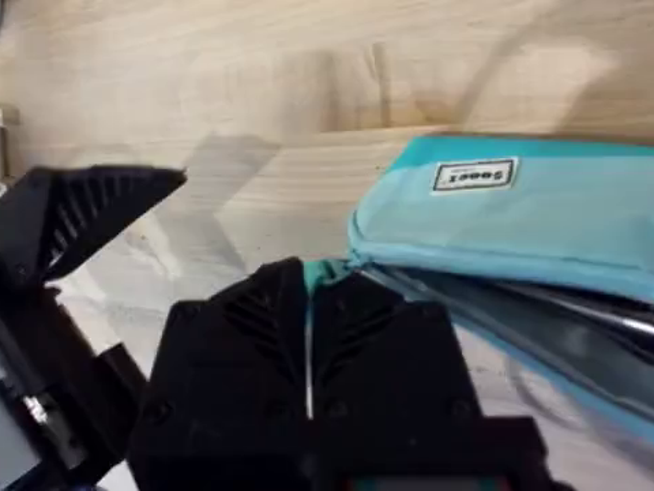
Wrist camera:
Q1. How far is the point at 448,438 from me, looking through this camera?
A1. 9.9 cm

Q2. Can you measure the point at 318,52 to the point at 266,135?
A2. 6.2 cm

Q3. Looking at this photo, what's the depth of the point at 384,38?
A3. 26.8 cm

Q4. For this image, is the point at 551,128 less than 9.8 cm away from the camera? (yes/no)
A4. no

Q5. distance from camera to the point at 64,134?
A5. 41.4 cm

